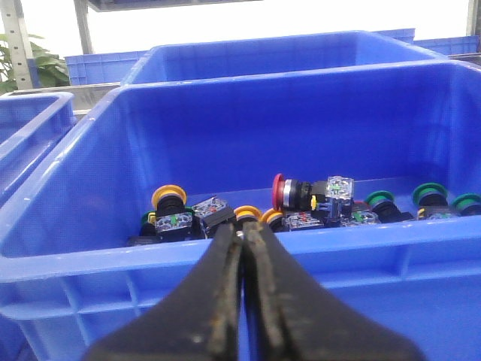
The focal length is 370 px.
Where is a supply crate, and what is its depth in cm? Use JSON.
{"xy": [188, 62], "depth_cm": 74.9}
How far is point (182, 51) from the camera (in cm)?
73.9
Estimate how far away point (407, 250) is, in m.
0.178
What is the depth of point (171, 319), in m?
0.063
